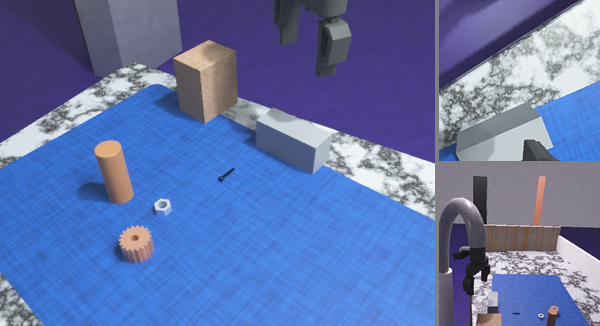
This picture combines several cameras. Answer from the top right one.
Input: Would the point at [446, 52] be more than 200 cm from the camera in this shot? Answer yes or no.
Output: no
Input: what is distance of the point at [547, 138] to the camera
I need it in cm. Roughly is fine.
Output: 21 cm
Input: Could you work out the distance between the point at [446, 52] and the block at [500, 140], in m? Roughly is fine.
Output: 0.75 m
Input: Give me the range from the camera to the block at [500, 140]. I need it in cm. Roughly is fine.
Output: 19 cm
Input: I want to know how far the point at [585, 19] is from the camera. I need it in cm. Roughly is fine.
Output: 24 cm
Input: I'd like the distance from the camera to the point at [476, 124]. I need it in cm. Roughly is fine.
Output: 23 cm
